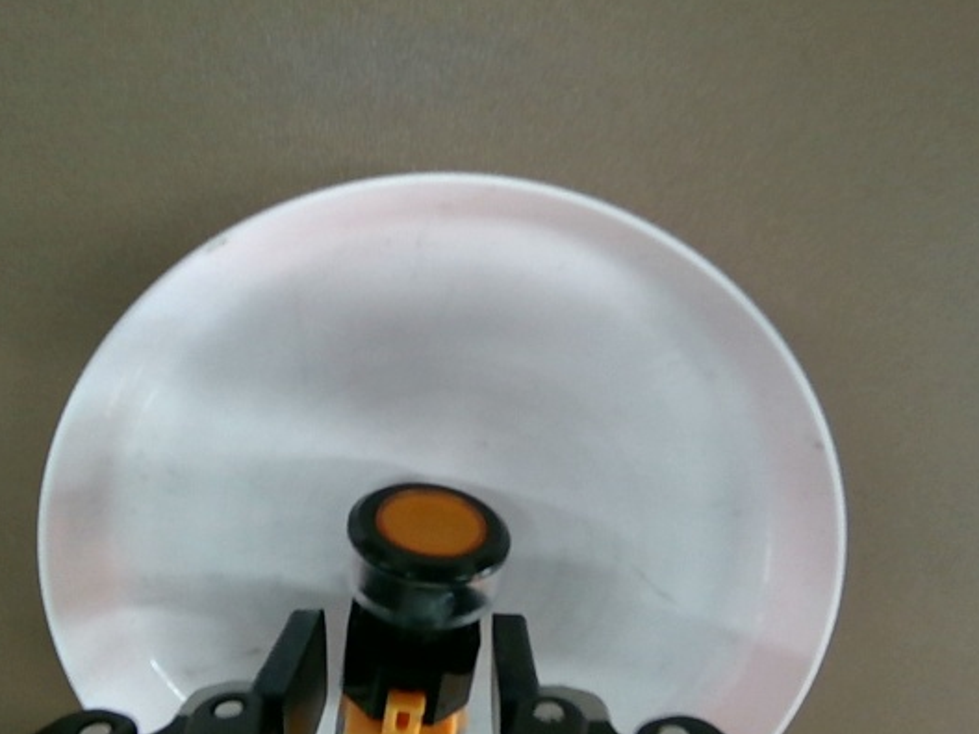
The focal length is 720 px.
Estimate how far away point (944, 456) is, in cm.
18.1
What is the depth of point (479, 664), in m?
0.18
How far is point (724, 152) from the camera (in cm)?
16.2
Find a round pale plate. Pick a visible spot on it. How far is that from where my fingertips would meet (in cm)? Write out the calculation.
Where the fingertips would meet: at (411, 657), depth ≈ 16.4 cm
Round pale plate: at (510, 341), depth ≈ 16.4 cm
Ahead = object depth - fingertip depth = 16.4 - 16.4 = 0.0 cm
Right of the fingertips ≈ 2.3 cm
Down from the fingertips ≈ -7.2 cm
Distance = sqrt(ahead^2 + right^2 + down^2) = sqrt(0.0^2 + 2.3^2 + (-7.2)^2) = 7.6 cm
